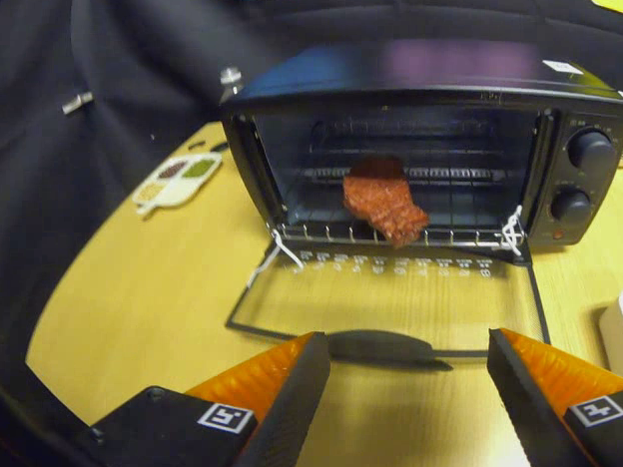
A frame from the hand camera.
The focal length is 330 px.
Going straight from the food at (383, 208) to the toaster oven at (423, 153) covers 16 cm.
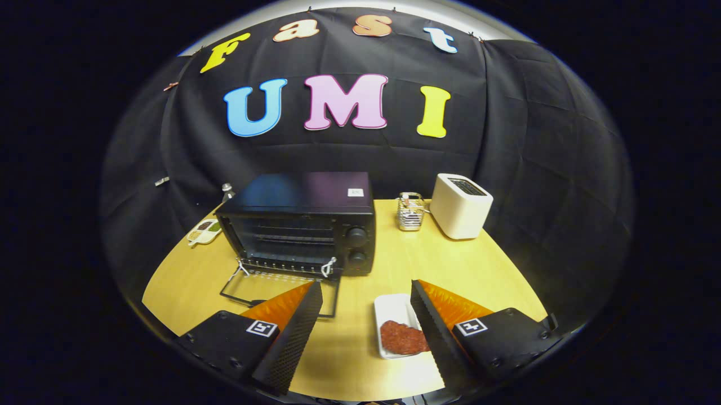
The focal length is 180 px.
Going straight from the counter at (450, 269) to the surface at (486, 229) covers 78 cm.
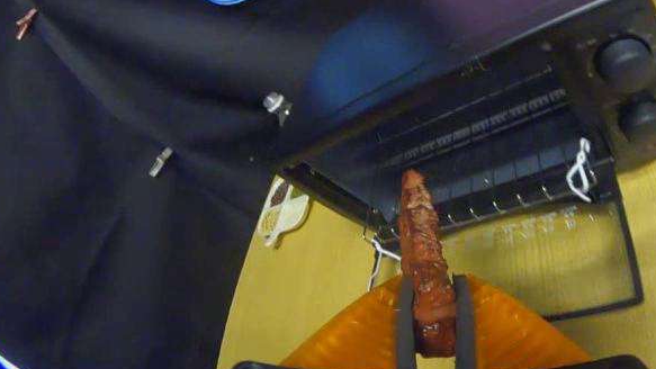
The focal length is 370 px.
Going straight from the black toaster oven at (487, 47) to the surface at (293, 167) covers 21 cm.
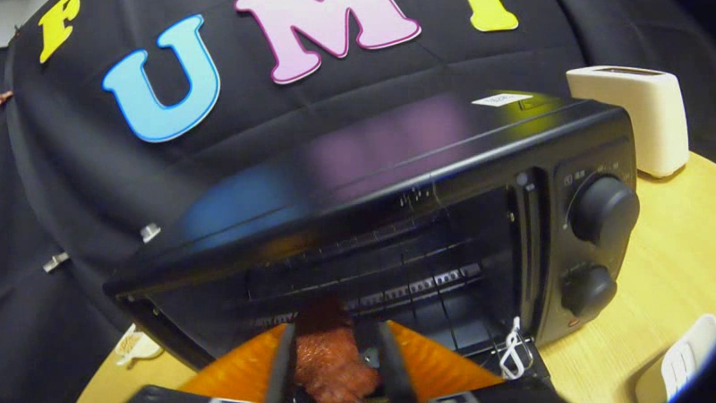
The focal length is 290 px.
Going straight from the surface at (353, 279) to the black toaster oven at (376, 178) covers 18 cm.
